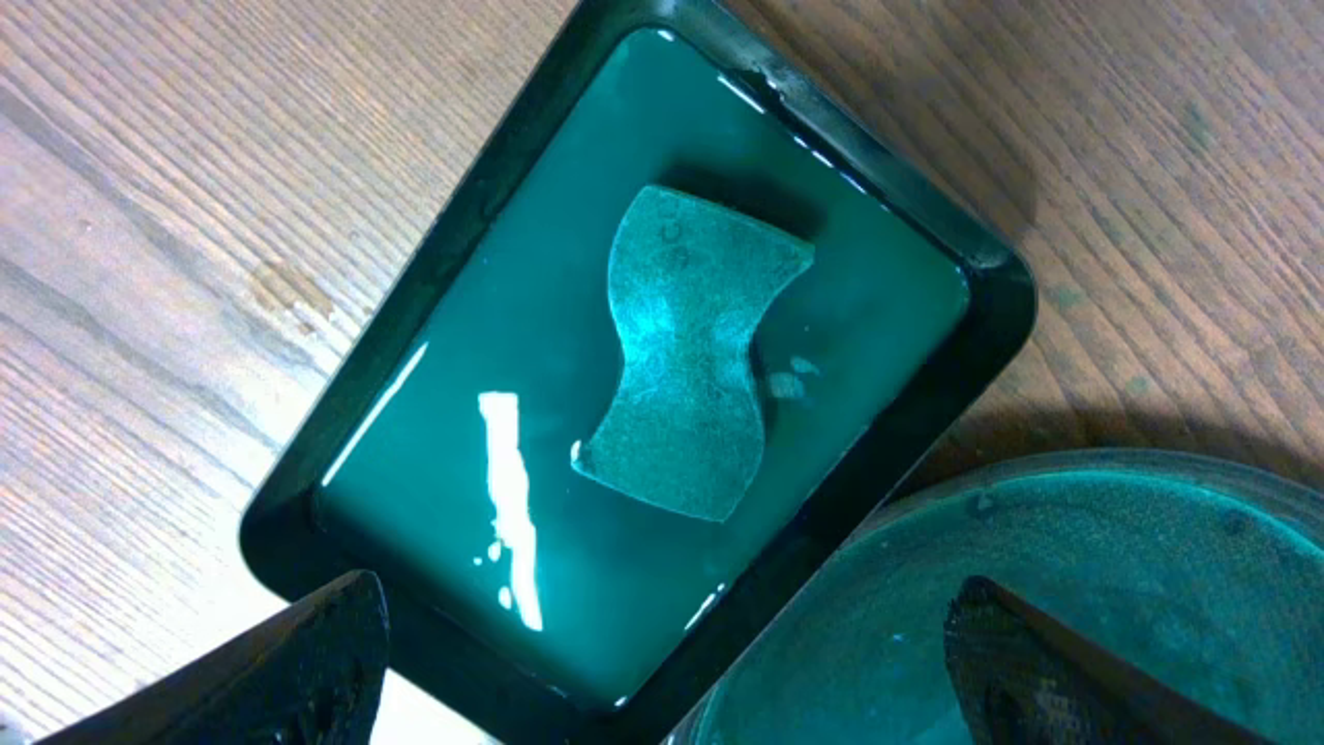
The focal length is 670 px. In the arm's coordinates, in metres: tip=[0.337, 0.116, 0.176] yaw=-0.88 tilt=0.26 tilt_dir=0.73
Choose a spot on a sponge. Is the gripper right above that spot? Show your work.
Sponge: pixel (706, 265)
Going straight down, the gripper lands at: (668, 371)
Gap right in the image: about 0.014 m
Gap up in the image: about 0.043 m
Image right, in the arm's axes = (cos(yaw), sin(yaw)) = (cos(-0.88), sin(-0.88)) = (0.637, -0.771)
Image up, in the arm's axes = (-sin(yaw), cos(yaw)) = (0.771, 0.637)
Move = gap right * image right + gap up * image up = 0.014 * (0.637, -0.771) + 0.043 * (0.771, 0.637) = (0.042, 0.017) m
Goal = tip + move = (0.337, 0.116) + (0.042, 0.017) = (0.379, 0.133) m
Distance to move = sqrt(0.042^2 + 0.017^2) = 0.045 m
Lined up (within 0.02 m)? 0.045 >= 0.02, so no
